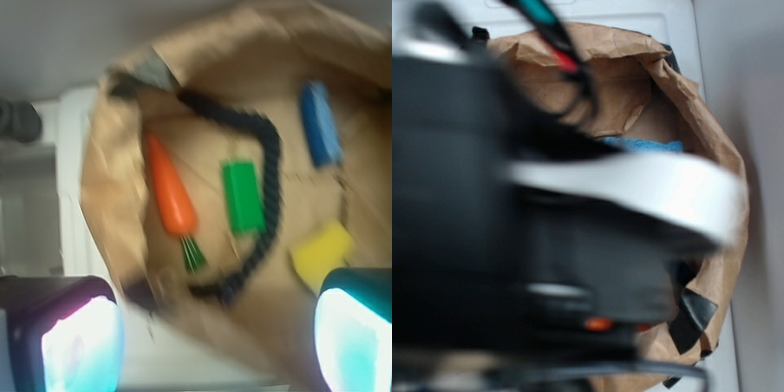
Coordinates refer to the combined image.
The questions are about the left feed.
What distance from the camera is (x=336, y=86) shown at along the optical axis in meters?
0.231

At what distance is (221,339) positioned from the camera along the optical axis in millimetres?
133

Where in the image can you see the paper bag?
(385, 74)

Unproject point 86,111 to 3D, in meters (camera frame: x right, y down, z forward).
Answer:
(-0.107, -0.082, 0.263)

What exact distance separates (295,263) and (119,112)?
182mm

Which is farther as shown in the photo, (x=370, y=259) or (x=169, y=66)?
(x=370, y=259)

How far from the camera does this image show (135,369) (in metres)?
0.245

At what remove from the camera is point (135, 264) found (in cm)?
14.1

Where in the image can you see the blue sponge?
[319, 122]

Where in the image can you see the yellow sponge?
(321,254)

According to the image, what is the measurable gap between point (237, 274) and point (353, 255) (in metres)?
0.105

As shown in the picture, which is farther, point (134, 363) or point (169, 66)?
point (134, 363)

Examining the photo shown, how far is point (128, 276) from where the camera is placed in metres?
0.141

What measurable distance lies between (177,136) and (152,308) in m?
0.157

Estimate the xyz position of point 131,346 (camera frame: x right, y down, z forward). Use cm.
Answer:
(-6.0, 14.0, 24.6)

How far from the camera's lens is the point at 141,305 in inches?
5.43

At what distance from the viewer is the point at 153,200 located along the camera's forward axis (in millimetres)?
239

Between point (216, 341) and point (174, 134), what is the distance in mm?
176

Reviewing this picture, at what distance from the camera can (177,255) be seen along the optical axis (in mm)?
236
